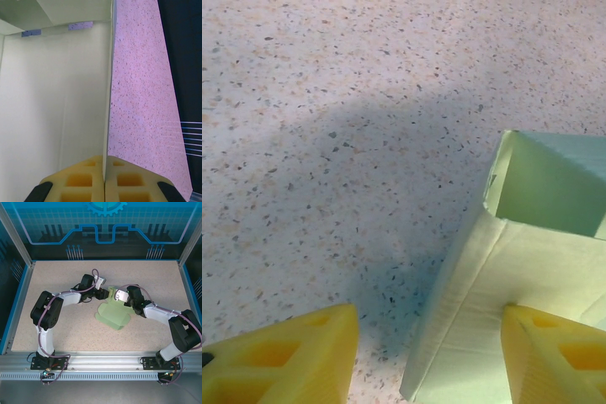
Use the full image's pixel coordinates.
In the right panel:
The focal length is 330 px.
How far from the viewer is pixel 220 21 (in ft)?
0.61

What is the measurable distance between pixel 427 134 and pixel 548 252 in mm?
140

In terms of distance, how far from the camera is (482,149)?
215 millimetres

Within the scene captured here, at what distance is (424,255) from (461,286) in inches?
3.54

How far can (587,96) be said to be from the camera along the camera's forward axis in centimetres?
28.3

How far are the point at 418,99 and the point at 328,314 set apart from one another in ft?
0.53

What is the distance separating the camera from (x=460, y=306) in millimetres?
87

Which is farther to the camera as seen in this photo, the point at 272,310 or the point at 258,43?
the point at 258,43

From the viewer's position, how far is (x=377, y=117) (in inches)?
7.72

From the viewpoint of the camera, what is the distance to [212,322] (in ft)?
0.43

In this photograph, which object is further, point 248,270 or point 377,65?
point 377,65

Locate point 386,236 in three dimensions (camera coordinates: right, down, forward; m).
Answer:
(-0.009, 0.017, 0.169)

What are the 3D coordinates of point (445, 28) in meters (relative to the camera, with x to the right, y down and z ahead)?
(0.032, -0.134, 0.250)

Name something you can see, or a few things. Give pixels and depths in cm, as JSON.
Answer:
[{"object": "paper box", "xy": [526, 269], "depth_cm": 7.9}]

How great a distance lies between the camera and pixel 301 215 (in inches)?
6.27

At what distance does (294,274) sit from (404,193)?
0.07 meters

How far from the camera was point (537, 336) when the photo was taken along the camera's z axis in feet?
0.23

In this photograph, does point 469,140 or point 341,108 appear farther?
point 469,140
